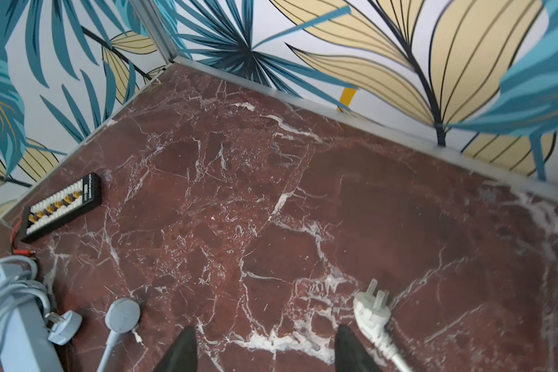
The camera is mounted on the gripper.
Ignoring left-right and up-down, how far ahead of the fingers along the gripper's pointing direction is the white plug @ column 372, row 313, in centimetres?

12.3 cm

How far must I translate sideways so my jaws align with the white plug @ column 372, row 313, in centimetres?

10.6 cm right

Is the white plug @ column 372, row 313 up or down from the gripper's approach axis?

down

